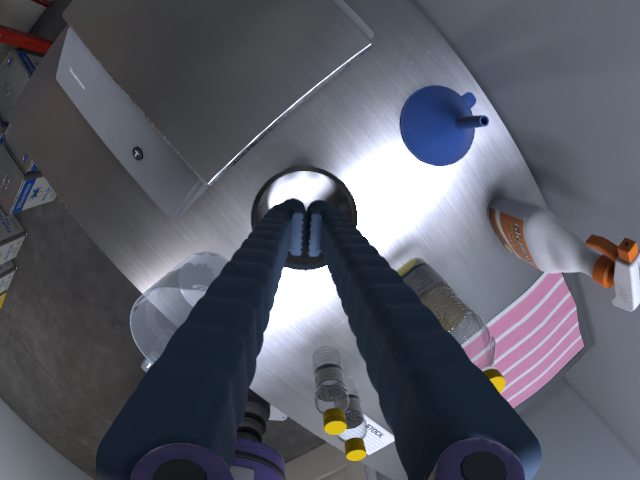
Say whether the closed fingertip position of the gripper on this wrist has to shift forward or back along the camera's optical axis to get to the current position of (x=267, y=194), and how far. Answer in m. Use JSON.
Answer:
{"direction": "forward", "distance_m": 0.109}

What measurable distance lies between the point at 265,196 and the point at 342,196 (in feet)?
0.304

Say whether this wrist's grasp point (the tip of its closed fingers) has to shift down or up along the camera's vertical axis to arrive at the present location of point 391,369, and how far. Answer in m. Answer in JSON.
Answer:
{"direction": "down", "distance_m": 0.054}

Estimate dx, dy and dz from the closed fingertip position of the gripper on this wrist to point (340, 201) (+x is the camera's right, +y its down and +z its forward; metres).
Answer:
(0.040, -0.037, 0.115)

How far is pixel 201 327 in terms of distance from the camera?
0.306ft

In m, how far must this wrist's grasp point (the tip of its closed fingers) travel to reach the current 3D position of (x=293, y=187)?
0.135

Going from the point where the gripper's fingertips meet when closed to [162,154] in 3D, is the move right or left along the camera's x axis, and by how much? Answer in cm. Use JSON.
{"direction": "left", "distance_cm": 16.4}

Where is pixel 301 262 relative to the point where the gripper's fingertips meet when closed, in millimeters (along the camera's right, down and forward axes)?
(-6, 37, 37)

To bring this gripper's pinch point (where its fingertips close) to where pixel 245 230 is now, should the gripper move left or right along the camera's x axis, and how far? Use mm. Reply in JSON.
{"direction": "left", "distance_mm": 89}

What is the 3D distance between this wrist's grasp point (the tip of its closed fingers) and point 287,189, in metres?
0.136

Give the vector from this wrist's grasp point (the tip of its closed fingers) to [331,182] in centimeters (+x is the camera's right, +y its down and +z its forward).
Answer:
(2.9, -6.3, 12.2)

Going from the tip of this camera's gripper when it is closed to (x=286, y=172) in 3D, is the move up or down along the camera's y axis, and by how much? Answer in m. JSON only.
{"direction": "up", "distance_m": 0.051}

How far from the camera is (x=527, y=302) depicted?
0.504 meters

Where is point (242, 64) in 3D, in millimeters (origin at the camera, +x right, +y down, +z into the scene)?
(-77, -175, 283)

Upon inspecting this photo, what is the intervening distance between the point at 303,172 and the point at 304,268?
0.148 m

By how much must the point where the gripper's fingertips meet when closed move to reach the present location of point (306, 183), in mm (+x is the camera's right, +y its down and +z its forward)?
(-4, -62, 121)

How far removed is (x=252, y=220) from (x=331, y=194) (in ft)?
0.486

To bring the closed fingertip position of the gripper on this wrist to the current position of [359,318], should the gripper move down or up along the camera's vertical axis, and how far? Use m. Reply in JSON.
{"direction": "down", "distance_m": 0.048}

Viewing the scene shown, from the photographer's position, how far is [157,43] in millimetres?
268

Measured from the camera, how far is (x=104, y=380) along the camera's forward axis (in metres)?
1.561
